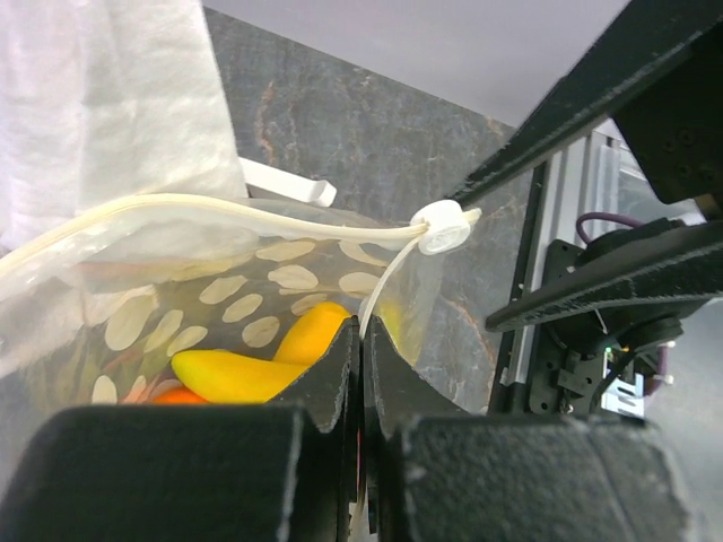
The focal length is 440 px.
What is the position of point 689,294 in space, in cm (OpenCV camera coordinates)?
(8.4, 0.6, 11.5)

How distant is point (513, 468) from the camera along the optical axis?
3.1cm

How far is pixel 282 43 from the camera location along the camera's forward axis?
563mm

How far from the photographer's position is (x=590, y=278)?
12.8 cm

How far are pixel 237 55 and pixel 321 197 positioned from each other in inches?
9.76

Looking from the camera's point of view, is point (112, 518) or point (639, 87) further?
point (639, 87)

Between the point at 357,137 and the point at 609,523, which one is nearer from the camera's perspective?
the point at 609,523

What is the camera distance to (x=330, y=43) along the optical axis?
0.578 m

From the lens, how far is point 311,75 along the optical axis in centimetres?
54.4

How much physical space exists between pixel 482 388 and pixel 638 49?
0.337 m

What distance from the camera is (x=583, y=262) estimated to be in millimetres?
348

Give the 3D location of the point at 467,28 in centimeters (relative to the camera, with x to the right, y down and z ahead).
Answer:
(11.8, -29.2, 52.6)

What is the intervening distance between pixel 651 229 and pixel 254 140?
384 millimetres

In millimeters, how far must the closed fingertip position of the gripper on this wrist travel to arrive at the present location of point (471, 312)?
303

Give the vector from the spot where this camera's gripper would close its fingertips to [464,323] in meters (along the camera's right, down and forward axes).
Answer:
(0.095, 0.030, 0.277)

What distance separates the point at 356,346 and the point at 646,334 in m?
0.296

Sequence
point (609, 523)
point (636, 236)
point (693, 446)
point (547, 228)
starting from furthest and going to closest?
1. point (547, 228)
2. point (693, 446)
3. point (636, 236)
4. point (609, 523)

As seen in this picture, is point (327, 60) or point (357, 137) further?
point (327, 60)

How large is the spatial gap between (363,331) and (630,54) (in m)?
0.098

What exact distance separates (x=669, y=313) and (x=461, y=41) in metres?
0.401

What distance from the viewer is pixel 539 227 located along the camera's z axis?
500mm

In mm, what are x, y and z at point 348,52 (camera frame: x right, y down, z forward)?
(-26, -289, 577)

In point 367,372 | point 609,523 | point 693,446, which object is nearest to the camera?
point 609,523

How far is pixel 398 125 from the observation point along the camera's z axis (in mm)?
531

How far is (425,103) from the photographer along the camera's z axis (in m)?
0.560

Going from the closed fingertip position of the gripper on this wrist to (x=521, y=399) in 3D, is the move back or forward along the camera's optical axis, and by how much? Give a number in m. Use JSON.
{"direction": "forward", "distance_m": 0.251}

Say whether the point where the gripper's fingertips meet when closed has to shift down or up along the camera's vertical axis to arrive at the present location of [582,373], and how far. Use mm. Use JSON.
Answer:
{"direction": "down", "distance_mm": 76}
